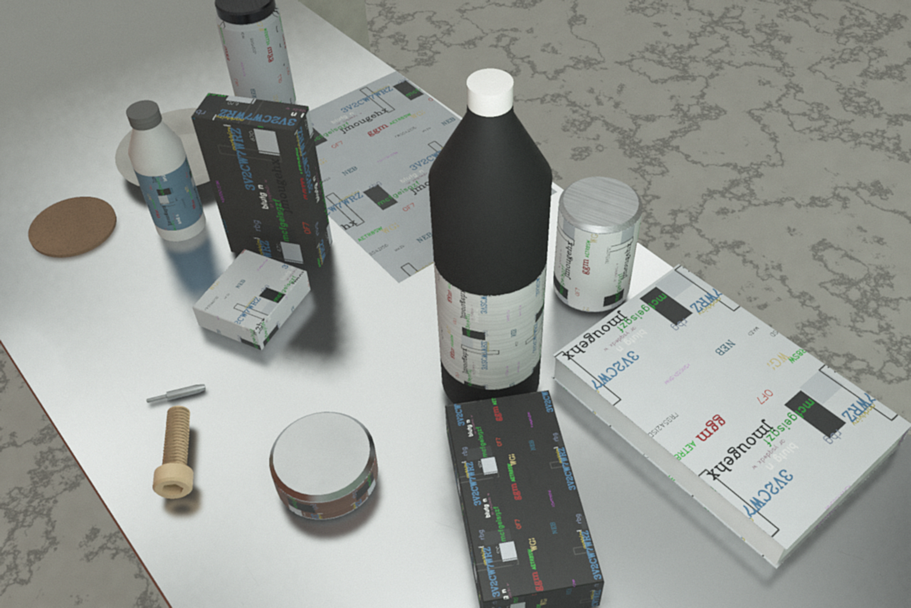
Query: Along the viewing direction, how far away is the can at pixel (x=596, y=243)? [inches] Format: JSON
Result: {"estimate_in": 31.5}
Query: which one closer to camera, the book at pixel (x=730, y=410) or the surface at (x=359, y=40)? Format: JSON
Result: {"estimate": "book at pixel (x=730, y=410)"}
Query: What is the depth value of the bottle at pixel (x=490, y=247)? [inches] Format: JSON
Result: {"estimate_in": 25.3}
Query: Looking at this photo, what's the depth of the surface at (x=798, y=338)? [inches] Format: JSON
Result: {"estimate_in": 80.5}
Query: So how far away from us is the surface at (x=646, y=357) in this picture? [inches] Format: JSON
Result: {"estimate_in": 31.3}
